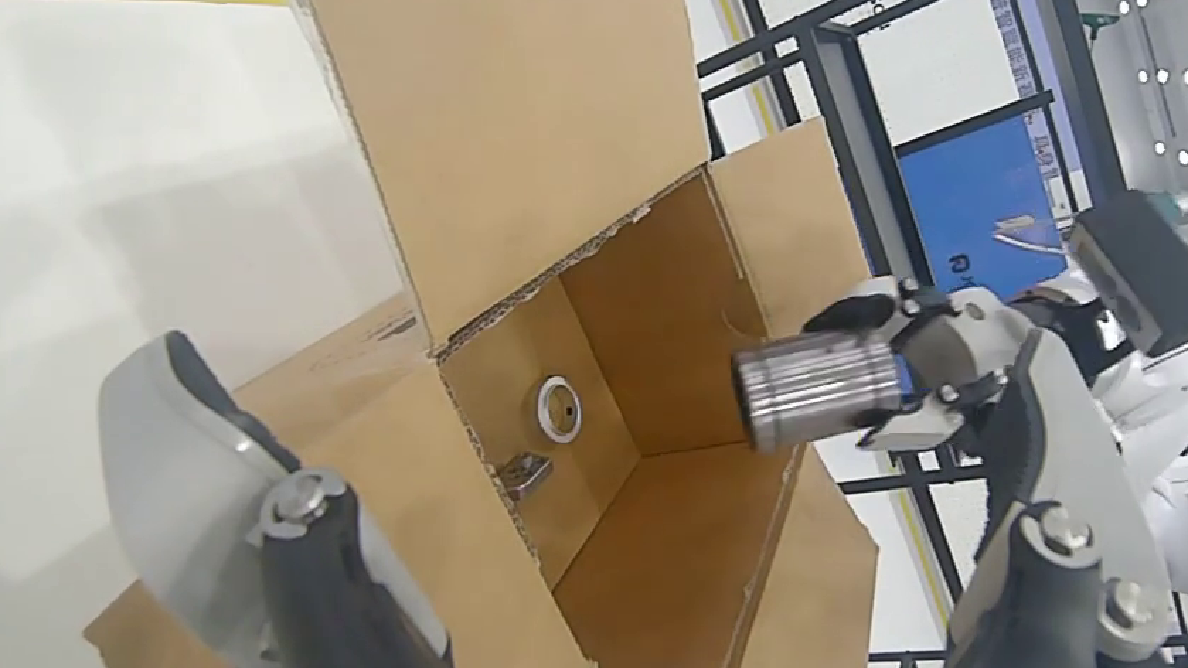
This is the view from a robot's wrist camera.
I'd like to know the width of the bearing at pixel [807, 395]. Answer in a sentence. Width-wise, the bearing at pixel [807, 395] comes in at 50 millimetres.
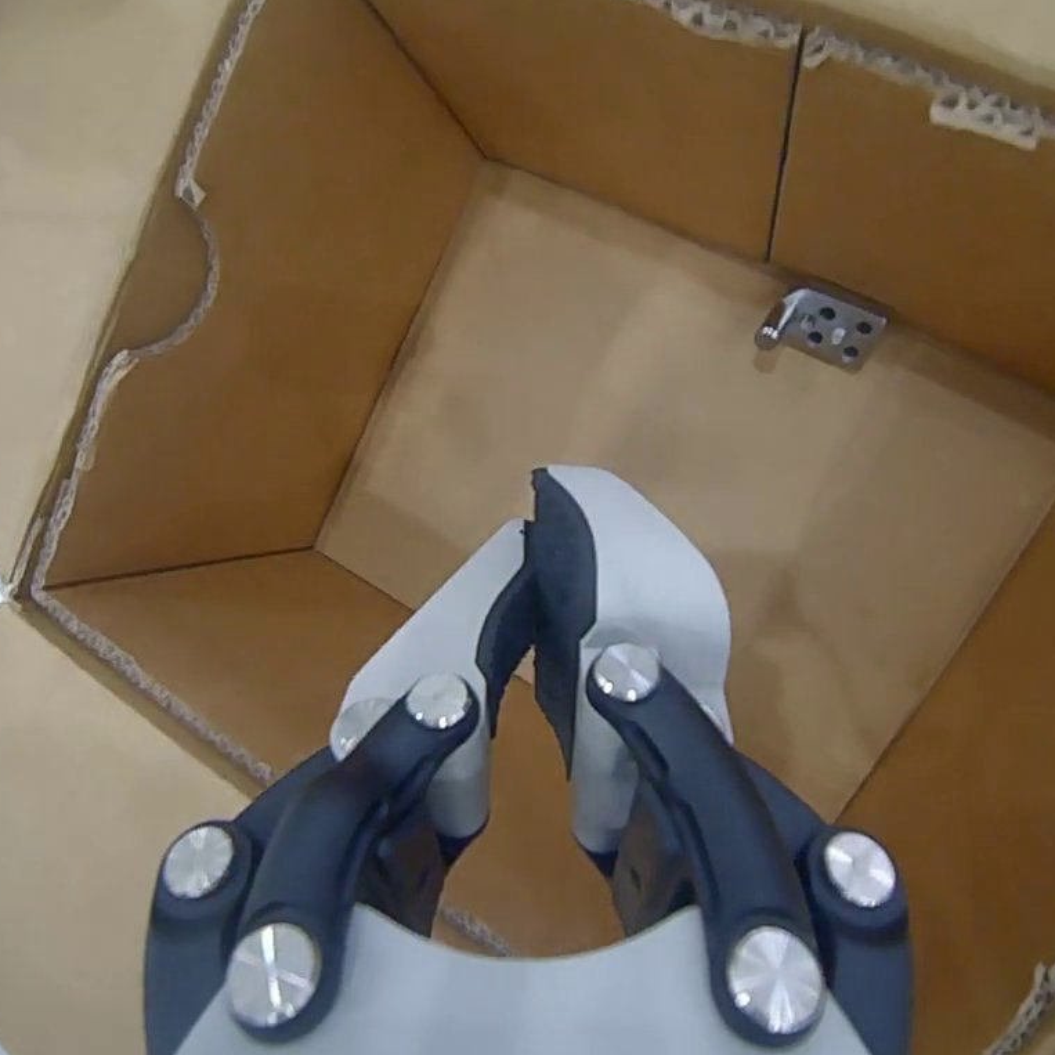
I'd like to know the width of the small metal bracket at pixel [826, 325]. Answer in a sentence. Width-wise, the small metal bracket at pixel [826, 325] comes in at 26 millimetres.
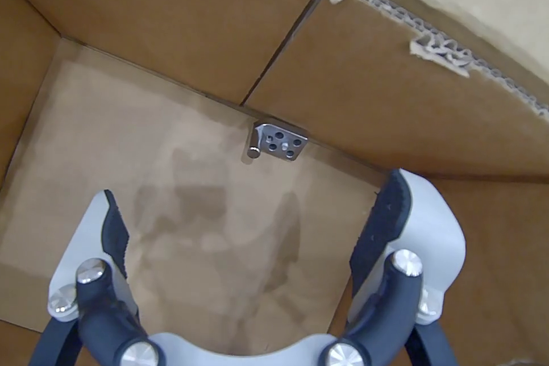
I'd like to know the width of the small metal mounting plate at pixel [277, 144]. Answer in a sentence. Width-wise, the small metal mounting plate at pixel [277, 144] comes in at 27 millimetres.
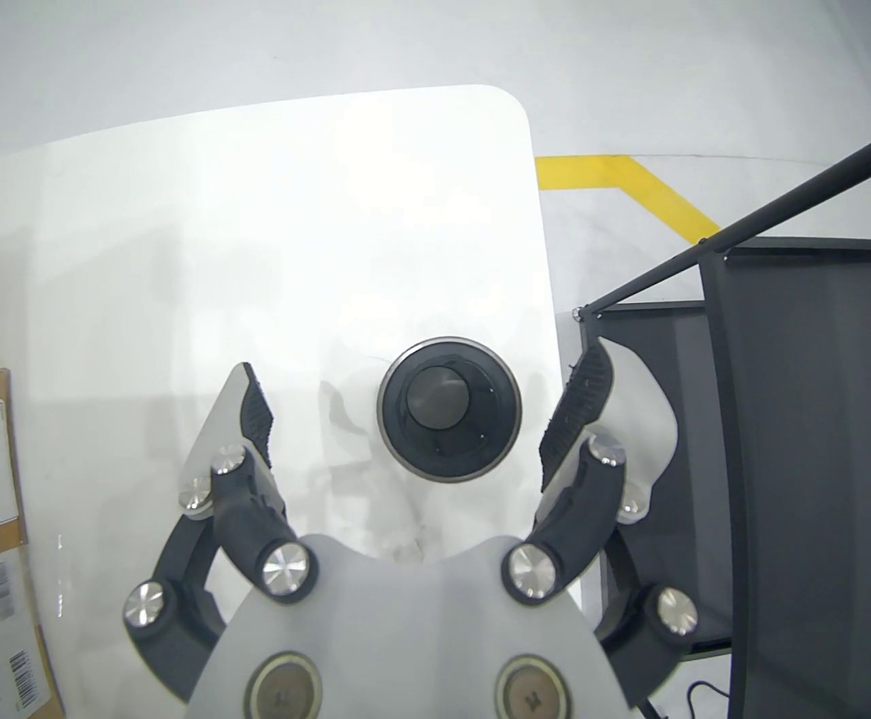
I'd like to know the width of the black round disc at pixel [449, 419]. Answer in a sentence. Width-wise, the black round disc at pixel [449, 419] comes in at 49 millimetres.
